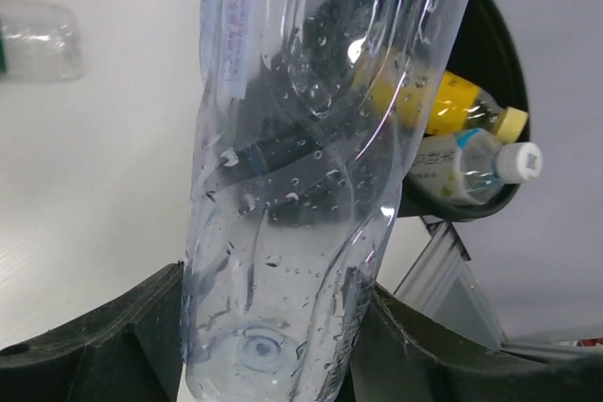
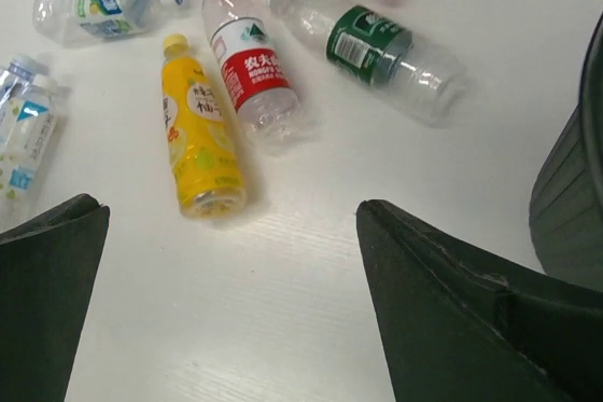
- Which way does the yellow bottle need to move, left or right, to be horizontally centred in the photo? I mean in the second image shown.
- Right.
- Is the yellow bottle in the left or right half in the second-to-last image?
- Right.
